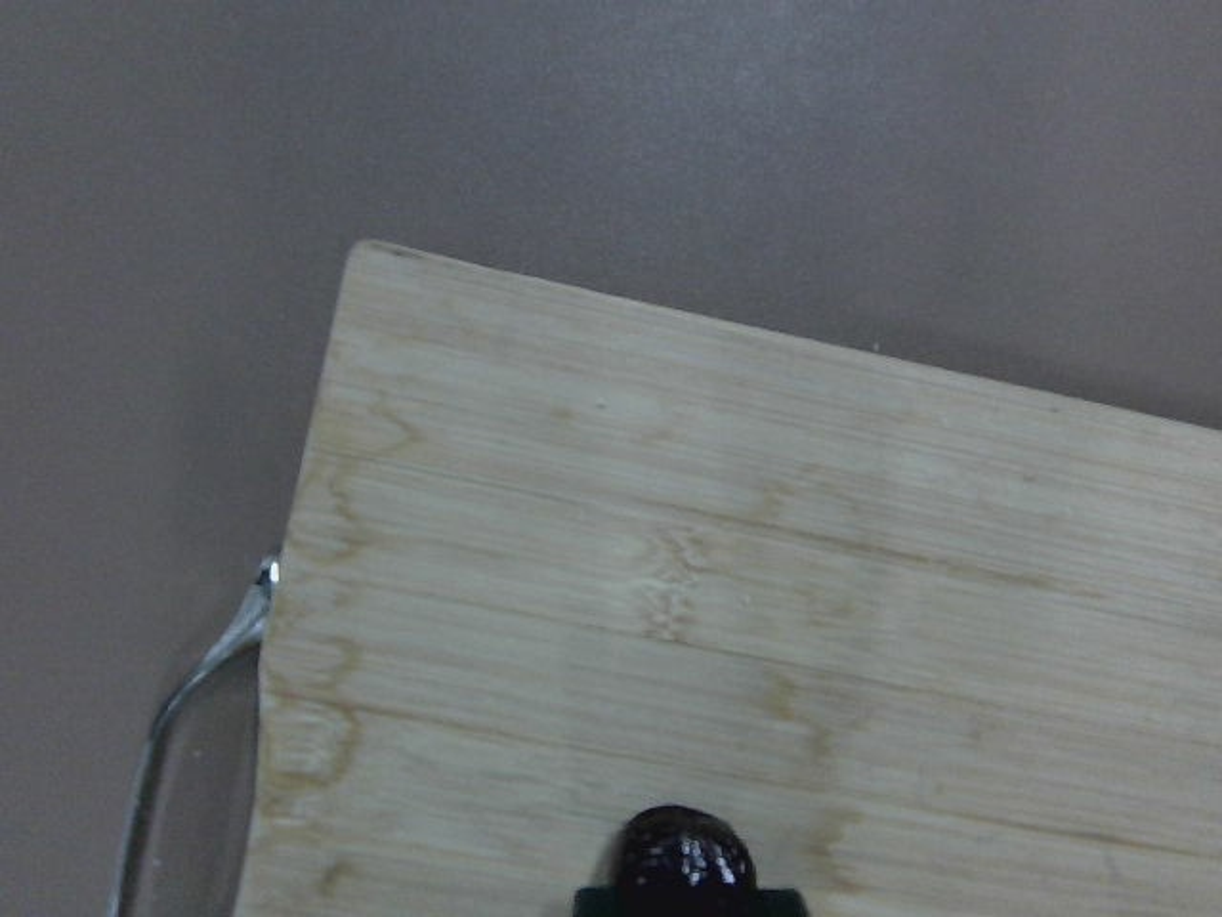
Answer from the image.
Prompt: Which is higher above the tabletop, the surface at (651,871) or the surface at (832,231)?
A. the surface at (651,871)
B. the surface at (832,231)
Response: A

